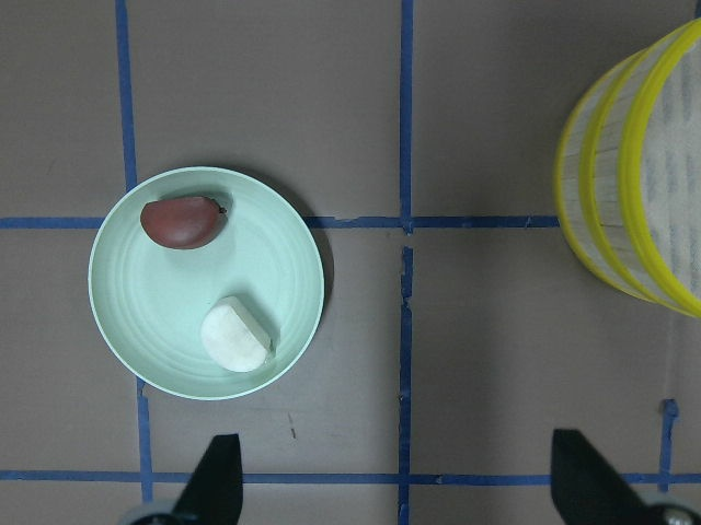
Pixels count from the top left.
What is the true 3D distance from the spot at (287, 456) to the spot at (205, 136)? Reply in plain English.
Answer:
The segment joining the spot at (287, 456) and the spot at (205, 136) has a length of 30.1 cm.
Is the camera more than 60 cm away from the spot at (153, 506)?
Answer:
No.
I want to know how far the spot at (287, 456) is from the camera. Reply in plain English.
Answer:
The spot at (287, 456) has a depth from the camera of 47.5 cm.
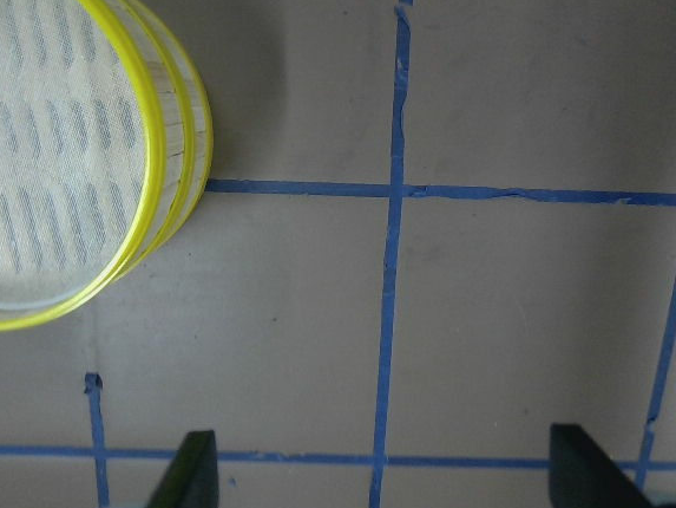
What is the true 3D distance from the spot at (340, 125) to the spot at (652, 221)? Reply in plain English.
Answer:
The segment joining the spot at (340, 125) and the spot at (652, 221) has a length of 25.7 cm.
Is the camera more than 20 cm away from the spot at (652, 221)?
Answer:
Yes.
I want to know how far the spot at (636, 271) is from the camera. Reply in plain English.
Answer:
The spot at (636, 271) has a depth from the camera of 44.1 cm.
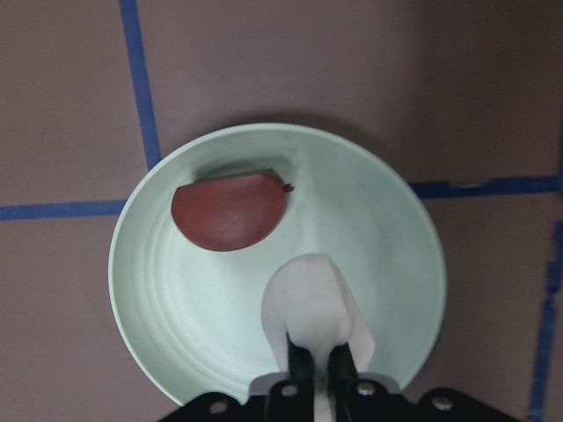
What is the true 3D distance from the spot at (264, 18) to the spot at (257, 218)? Reply in plain English.
Answer:
The segment joining the spot at (264, 18) and the spot at (257, 218) has a length of 10.9 cm.
Is the camera more than 50 cm away from the spot at (136, 137)?
Answer:
No.
I want to know how far the spot at (153, 258) is from the camera. Reply in plain English.
Answer:
The spot at (153, 258) has a depth from the camera of 25.8 cm.
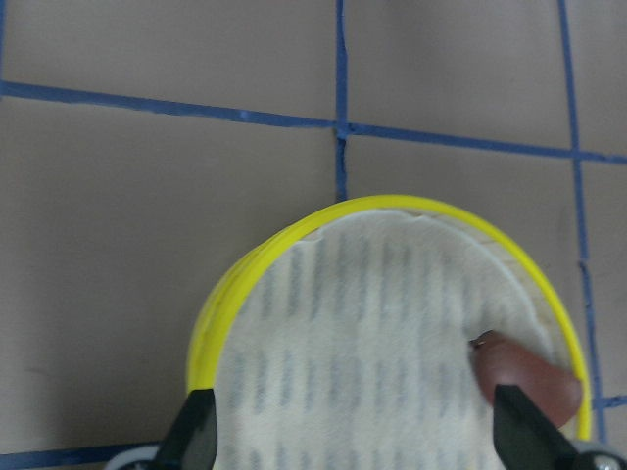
What is the true 3D distance from the spot at (380, 337) to the spot at (156, 366)? Reply in plain English.
Answer:
The segment joining the spot at (380, 337) and the spot at (156, 366) has a length of 15.6 cm.
Is the camera more than 50 cm away from the spot at (469, 102)?
Answer:
No.
I want to know how far the spot at (380, 337) is from the camera. Reply in plain English.
Answer:
The spot at (380, 337) has a depth from the camera of 27.0 cm.
